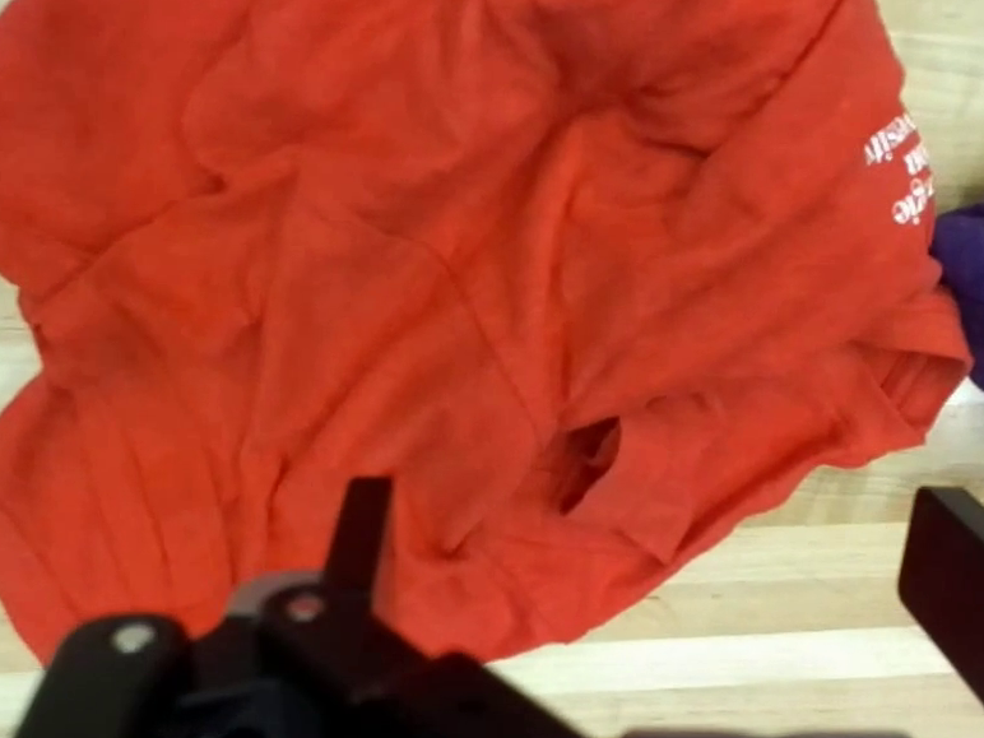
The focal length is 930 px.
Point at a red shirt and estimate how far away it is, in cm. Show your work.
Location: (459, 292)
Edges: (21, 311), (954, 308)
Span in pixels = √((954 − 21)² + (311 − 308)²) = 933 px
Real span ≈ 30.0 cm
Distance from the camera = focal length × real span ÷ span in pixels = 930 × 30.0 ÷ 933 = 29.9 cm
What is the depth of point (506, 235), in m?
0.277
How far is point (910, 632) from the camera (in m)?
0.405
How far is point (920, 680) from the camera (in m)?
0.417
